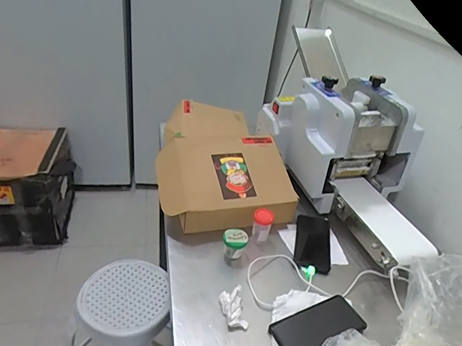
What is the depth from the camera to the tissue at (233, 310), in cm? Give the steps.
Edge pixels: (236, 286), (245, 330)
True size parallel to the image plane ≈ 7.9 cm
Apparent size = √((245 − 236)² + (330 − 286)²) = 45 px
Focal length ≈ 380 px
Distance = focal length × true size ÷ apparent size = 380 × 7.9 ÷ 45 = 66.7 cm
